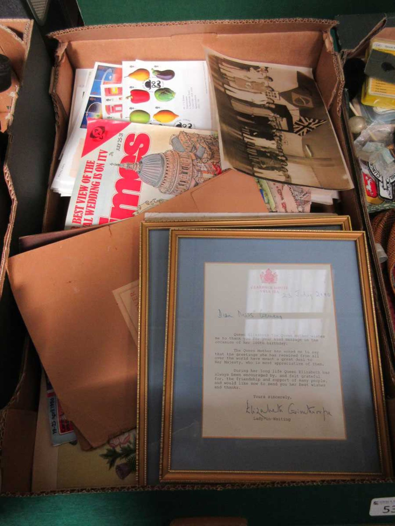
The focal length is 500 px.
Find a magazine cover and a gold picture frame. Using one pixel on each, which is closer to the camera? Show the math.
Magazine cover: pixel (137, 169), depth ≈ 70.4 cm
Gold picture frame: pixel (144, 296), depth ≈ 59.8 cm
Depths: 59.8 < 70.4
Closer: gold picture frame
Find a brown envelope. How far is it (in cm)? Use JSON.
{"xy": [103, 307], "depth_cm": 63.2}
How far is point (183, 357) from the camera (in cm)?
57.5
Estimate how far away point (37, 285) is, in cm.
62.7
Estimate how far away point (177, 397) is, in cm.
56.8
